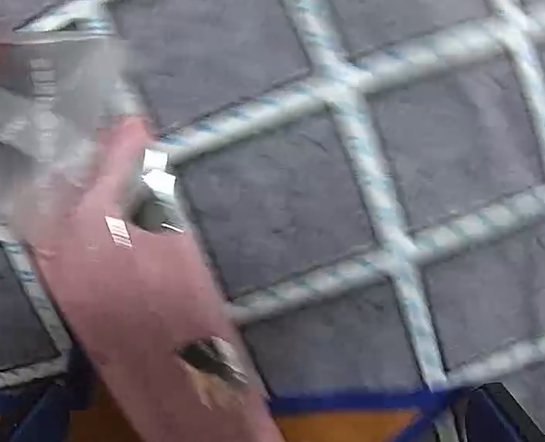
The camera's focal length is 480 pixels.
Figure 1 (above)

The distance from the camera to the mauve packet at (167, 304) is 4 inches.
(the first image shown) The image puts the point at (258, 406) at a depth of 5 inches.
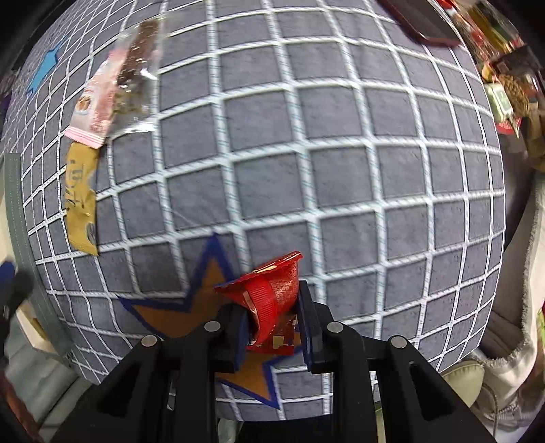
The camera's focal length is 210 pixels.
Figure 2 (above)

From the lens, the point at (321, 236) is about 5 inches away.
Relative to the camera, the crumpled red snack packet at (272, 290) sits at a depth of 4 inches.
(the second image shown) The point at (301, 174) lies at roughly 5 inches from the camera.
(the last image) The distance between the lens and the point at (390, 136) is 5 inches.
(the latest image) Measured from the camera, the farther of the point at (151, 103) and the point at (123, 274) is the point at (123, 274).
